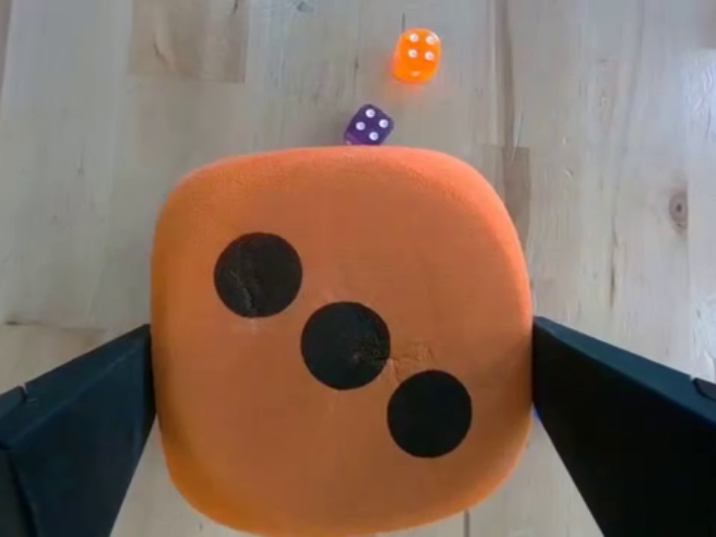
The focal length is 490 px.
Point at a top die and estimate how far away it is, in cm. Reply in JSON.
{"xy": [418, 51], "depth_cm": 17.2}
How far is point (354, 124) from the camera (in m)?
0.169
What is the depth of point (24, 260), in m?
0.170
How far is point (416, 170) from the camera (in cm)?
10.0
